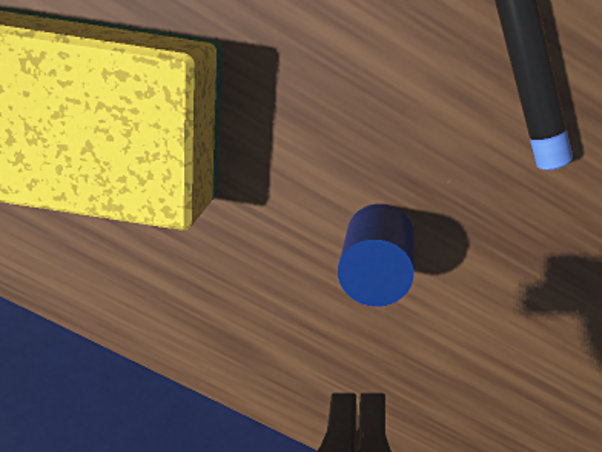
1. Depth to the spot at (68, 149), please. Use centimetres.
20.0 centimetres
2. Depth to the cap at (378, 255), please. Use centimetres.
19.9 centimetres
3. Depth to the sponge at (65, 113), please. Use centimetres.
19.5 centimetres
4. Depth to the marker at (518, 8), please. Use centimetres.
17.6 centimetres
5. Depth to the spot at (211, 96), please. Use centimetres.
20.5 centimetres
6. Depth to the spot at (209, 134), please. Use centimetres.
21.0 centimetres
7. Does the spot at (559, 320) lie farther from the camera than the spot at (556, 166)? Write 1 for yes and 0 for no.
1
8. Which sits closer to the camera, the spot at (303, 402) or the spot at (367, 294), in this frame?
The spot at (367, 294)
